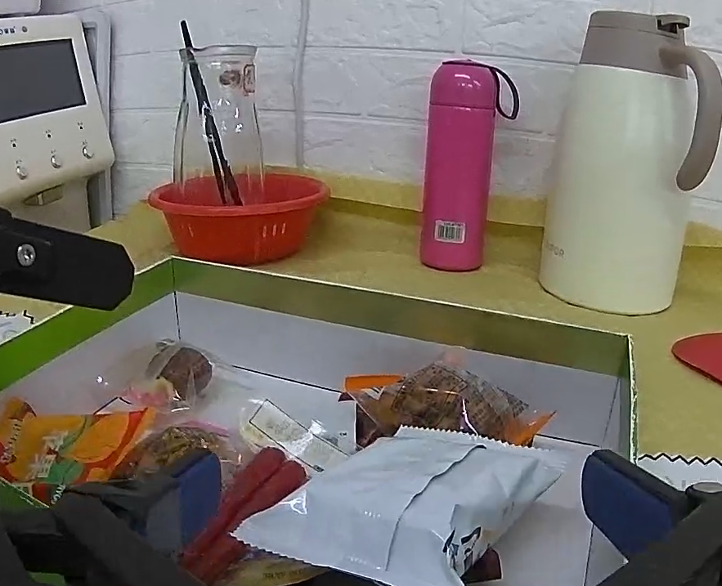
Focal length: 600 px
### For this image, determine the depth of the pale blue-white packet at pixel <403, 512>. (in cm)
About 17.8 cm.

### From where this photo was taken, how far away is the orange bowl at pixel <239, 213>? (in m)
About 0.531 m.

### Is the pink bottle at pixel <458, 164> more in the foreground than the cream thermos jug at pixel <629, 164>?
No.

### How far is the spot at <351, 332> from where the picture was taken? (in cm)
About 33.9 cm.

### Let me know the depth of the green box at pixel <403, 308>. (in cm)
About 32.3 cm.

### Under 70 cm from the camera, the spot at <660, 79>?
Yes.

